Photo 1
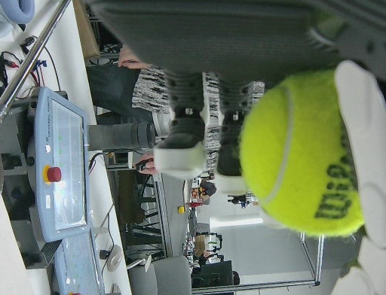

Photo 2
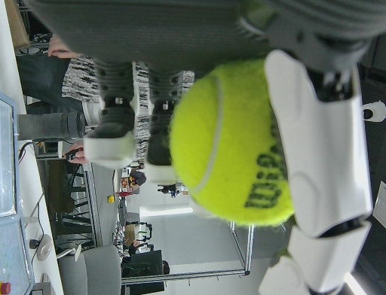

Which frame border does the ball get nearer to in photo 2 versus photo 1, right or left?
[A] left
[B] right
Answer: [A]
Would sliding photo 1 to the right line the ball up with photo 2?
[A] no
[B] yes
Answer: [A]
